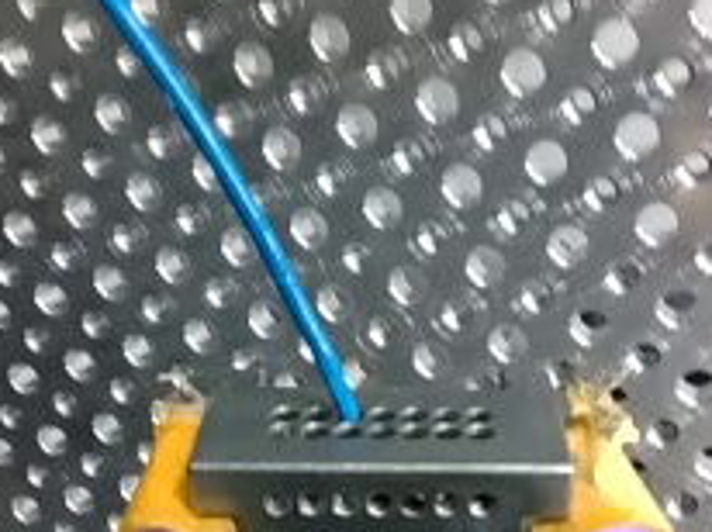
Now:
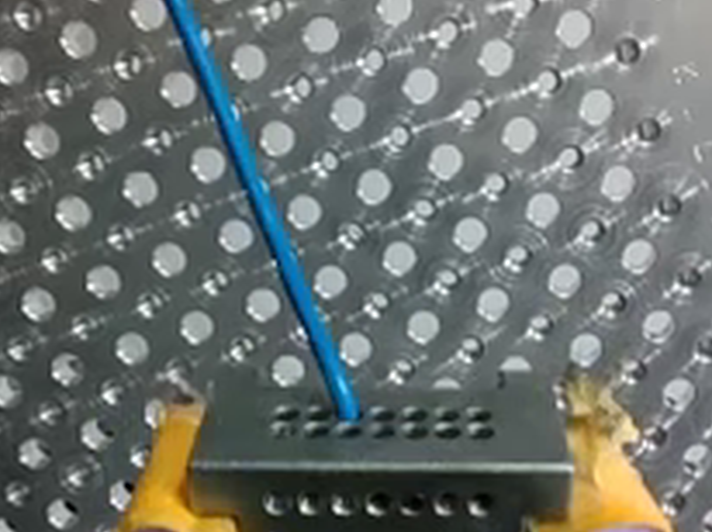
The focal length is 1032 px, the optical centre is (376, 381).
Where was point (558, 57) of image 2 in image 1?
out of view
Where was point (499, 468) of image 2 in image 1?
moved
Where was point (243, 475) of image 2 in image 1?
moved
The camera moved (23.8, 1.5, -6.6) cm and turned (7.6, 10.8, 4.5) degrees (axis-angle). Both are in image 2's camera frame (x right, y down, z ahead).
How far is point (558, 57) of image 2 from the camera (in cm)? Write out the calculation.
Same point in image 1: out of view, so can't triangulate
Depth by eye ≈ 26.1 cm
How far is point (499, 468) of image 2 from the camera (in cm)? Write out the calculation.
Same point in image 1: it moved, so can't triangulate
Depth by eye ≈ 12.3 cm
